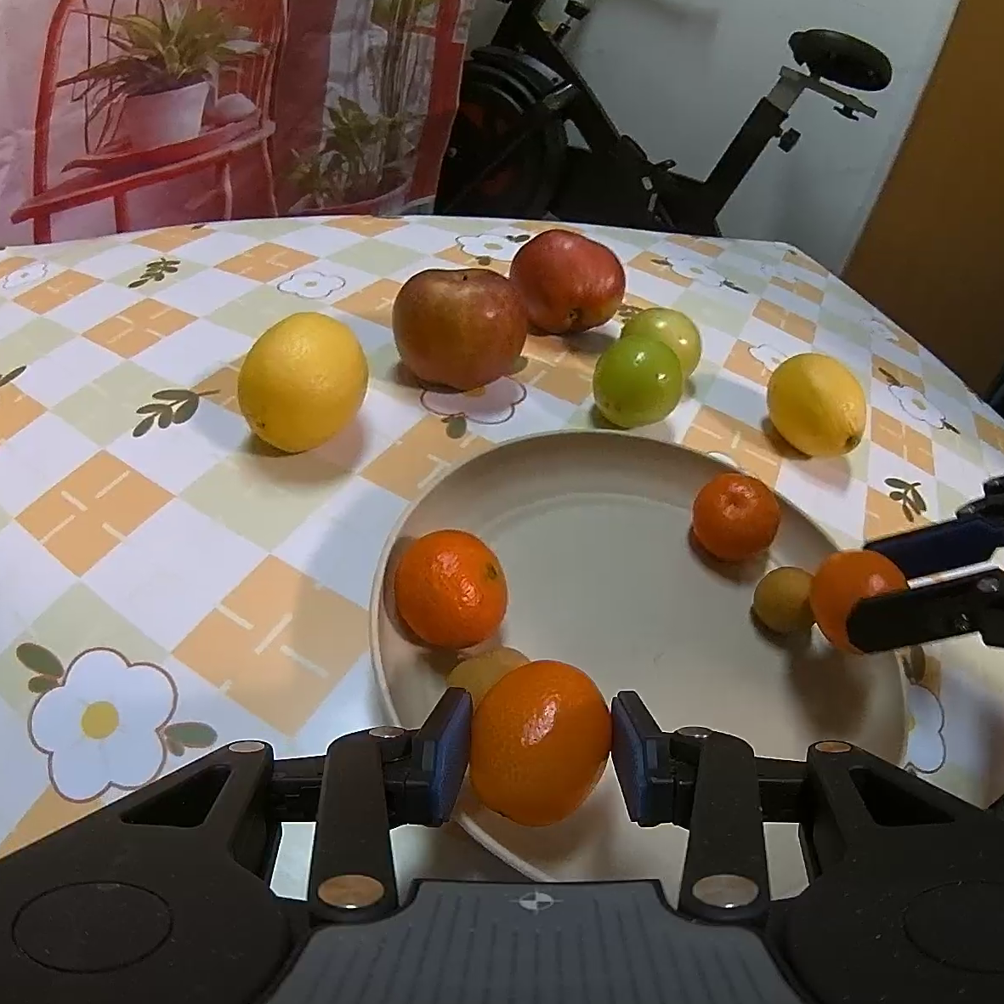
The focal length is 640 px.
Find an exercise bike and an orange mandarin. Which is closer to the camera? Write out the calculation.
Exercise bike: pixel (596, 124), depth ~ 112.7 cm
Orange mandarin: pixel (541, 740), depth ~ 14.0 cm
Compare the depths: 14.0 < 112.7
Closer: orange mandarin
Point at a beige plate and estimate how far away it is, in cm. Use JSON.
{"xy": [619, 533], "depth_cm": 26.4}
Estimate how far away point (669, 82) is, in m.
1.205
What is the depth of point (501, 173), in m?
1.273
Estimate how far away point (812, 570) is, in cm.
26.1
